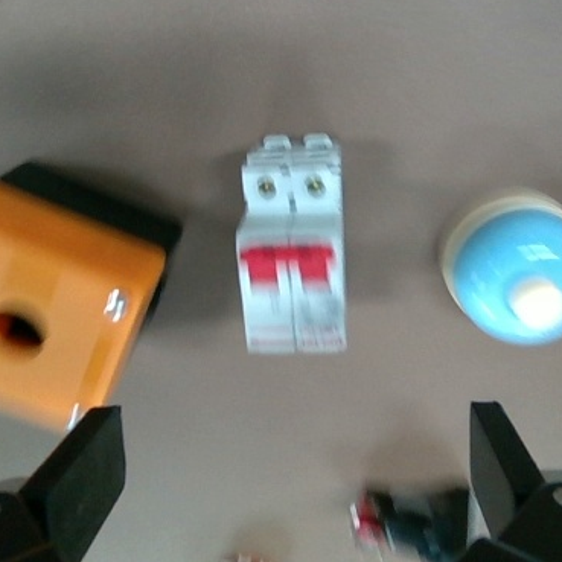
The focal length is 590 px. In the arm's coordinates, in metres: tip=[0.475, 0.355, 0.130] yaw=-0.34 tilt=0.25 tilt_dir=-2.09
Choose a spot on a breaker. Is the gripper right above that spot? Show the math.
Breaker: pixel (293, 265)
Going straight down, the gripper lands at: (309, 321)
Gap right in the picture ≈ -0.004 m
Gap up in the picture ≈ 0.024 m
Picture right, in the arm's axes = (cos(yaw), sin(yaw)) = (cos(-0.34), sin(-0.34)) = (0.943, -0.333)
Picture up, in the arm's axes = (-sin(yaw), cos(yaw)) = (0.333, 0.943)
Move = gap right × picture right + gap up × picture up = -0.004 × (0.943, -0.333) + 0.024 × (0.333, 0.943) = (0.004, 0.024) m
Target = tip + move = (0.475, 0.355) + (0.004, 0.024) = (0.479, 0.379) m
Distance to move = √(0.004² + 0.024²) = 0.024 m
Lined up (within 0.02 m)? 0.024 ≥ 0.02, so no
